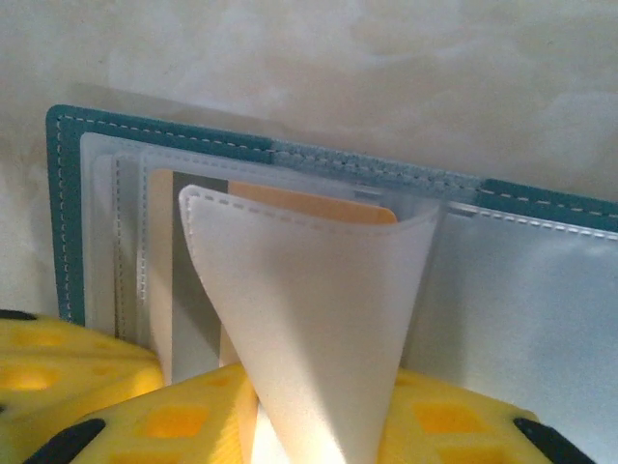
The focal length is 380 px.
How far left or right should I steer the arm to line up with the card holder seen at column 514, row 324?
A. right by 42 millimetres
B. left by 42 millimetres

A

